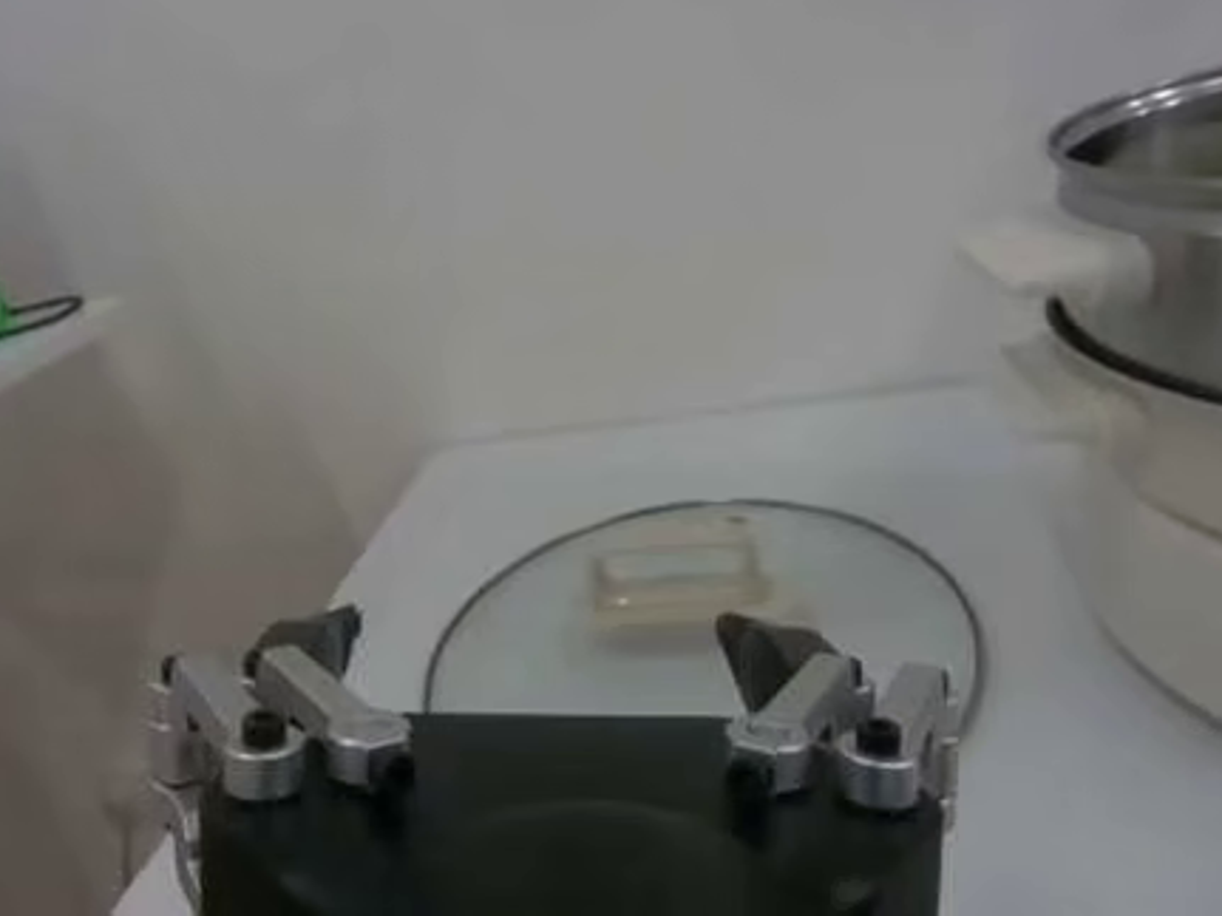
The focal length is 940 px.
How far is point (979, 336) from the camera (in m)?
0.679
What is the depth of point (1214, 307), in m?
0.300
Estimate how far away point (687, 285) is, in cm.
72.2
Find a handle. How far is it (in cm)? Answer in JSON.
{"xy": [1075, 262], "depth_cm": 32.7}
